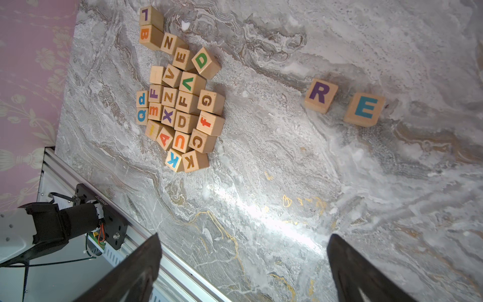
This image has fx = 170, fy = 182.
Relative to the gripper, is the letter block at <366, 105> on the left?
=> No
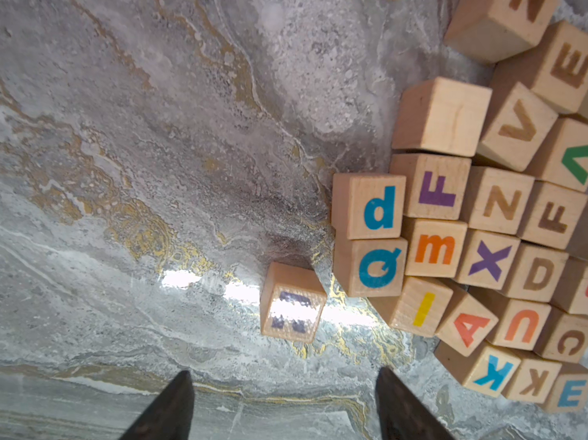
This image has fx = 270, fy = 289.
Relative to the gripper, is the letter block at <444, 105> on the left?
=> No
